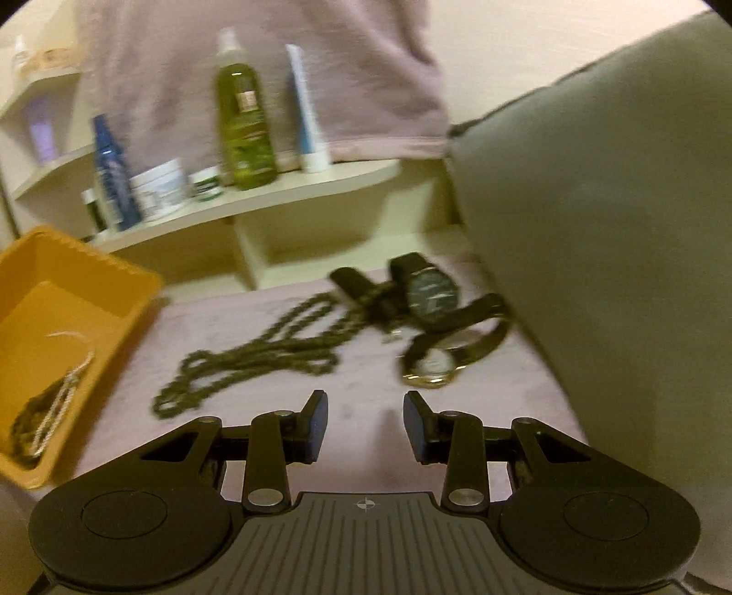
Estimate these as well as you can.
1. i need the depth for point (325,531)
In inches, please.
Depth: 1.9 inches.
2. What distance is the pink cloth at (366,366) from the camera at, in inches?
Depth: 9.0 inches.
3. distance from camera to the gold-rimmed watch at (435,366), in inches?
The depth is 8.3 inches.
4. is point (540,67) nearer to camera compared to point (515,331)
Answer yes or no.
No.
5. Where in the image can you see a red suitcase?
No red suitcase in view, so I can't say.
6. What's the depth to the green bottle at (245,124), in inches?
Its depth is about 11.0 inches.
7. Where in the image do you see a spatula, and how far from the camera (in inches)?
No spatula in view, so I can't say.
8. How far off is the black watch at (430,293) from whoever took this picture, in inches?
Roughly 9.7 inches from the viewpoint.
